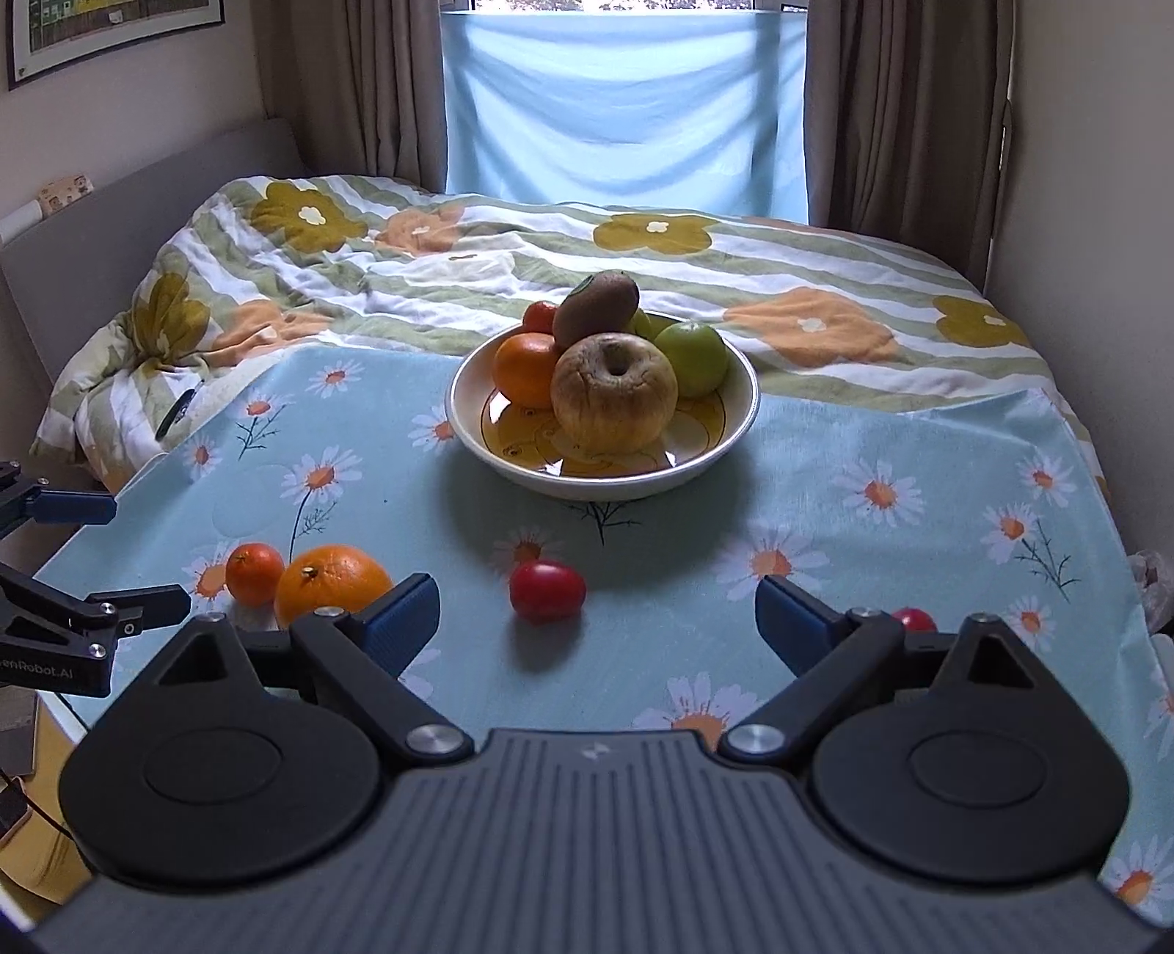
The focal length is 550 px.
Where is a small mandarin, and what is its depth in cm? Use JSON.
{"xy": [254, 573], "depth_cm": 24.3}
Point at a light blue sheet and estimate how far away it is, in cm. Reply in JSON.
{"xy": [615, 96], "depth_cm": 133.9}
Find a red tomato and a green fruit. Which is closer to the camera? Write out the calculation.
Red tomato: pixel (547, 591), depth ≈ 24.1 cm
Green fruit: pixel (691, 357), depth ≈ 34.4 cm
Compare the depths: 24.1 < 34.4
Closer to the camera: red tomato
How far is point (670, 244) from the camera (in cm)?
105.6
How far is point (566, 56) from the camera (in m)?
1.284
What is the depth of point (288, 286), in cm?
100.9
